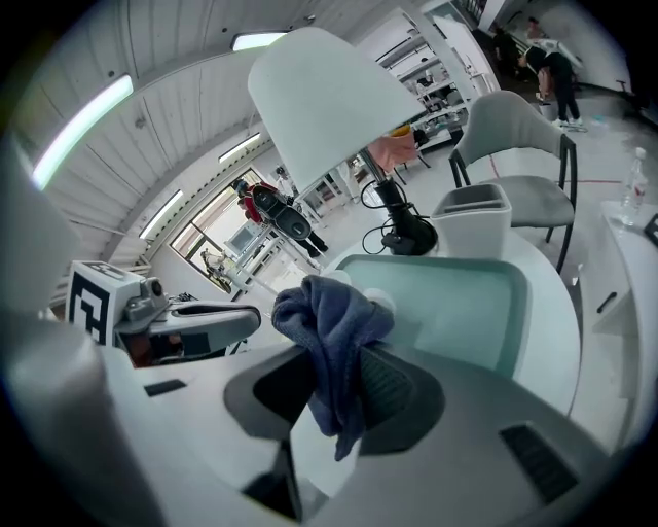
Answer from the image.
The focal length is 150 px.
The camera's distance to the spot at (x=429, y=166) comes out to one thousand eight hundred sixty-six millimetres.
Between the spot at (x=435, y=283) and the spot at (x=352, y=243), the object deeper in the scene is the spot at (x=352, y=243).
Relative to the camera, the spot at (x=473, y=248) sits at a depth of one hundred fifty-three millimetres.
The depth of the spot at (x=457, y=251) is one hundred seventy-four millimetres.
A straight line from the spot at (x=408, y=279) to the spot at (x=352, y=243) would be one thousand six hundred forty-seven millimetres long.
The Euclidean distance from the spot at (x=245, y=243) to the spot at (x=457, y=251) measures two thousand one hundred thirty-nine millimetres.
